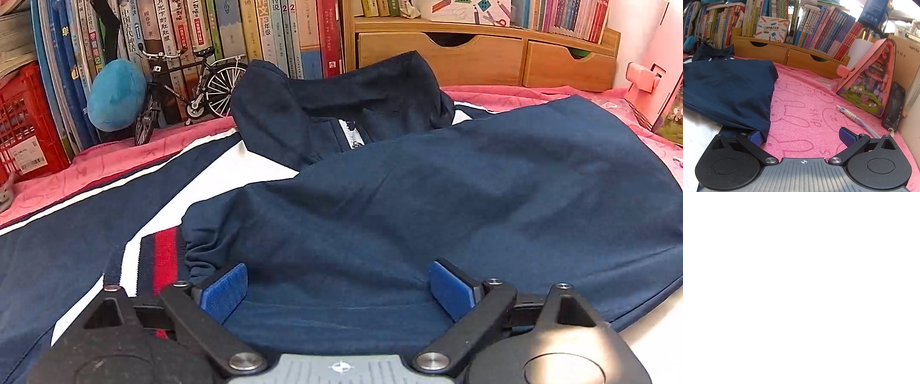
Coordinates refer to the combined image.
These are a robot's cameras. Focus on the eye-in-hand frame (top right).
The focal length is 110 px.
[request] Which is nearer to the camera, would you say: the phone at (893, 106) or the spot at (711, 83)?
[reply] Looks like the spot at (711, 83).
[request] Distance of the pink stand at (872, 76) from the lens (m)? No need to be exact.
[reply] Roughly 0.28 m from the viewpoint.
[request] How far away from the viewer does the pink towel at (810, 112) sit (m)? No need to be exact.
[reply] Maybe 0.22 m.
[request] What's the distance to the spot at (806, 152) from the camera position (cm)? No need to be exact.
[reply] I'd estimate 15 cm.
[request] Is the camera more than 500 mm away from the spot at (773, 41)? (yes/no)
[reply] No
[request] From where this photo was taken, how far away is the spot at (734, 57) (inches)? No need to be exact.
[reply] 13 in.
